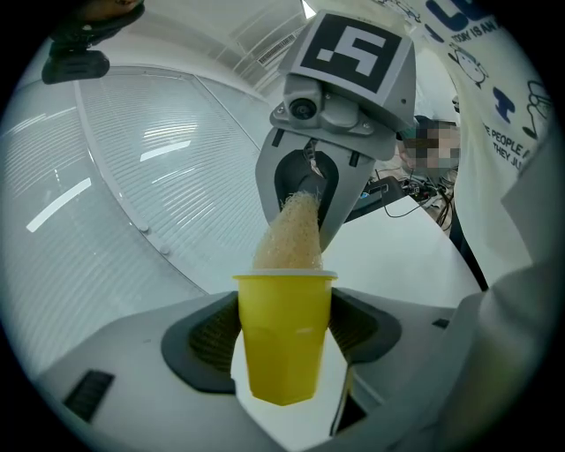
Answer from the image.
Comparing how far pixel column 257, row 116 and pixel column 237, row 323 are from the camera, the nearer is pixel column 237, row 323.
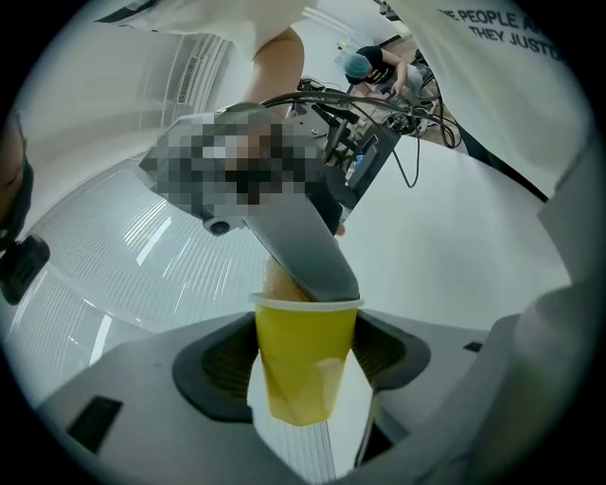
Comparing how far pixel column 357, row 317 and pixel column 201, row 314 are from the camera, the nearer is pixel column 357, row 317.
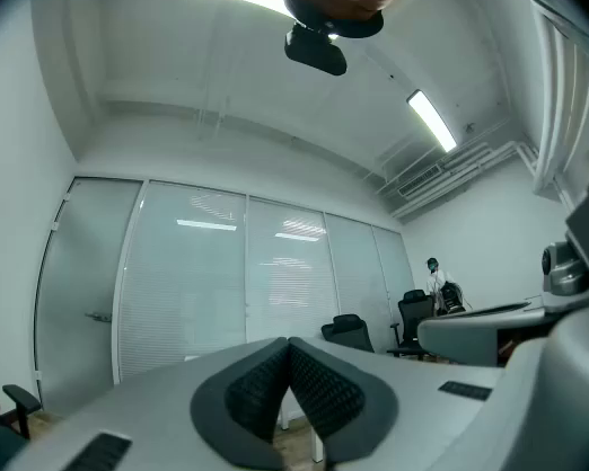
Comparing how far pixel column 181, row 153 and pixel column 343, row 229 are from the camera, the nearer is pixel column 181, row 153.
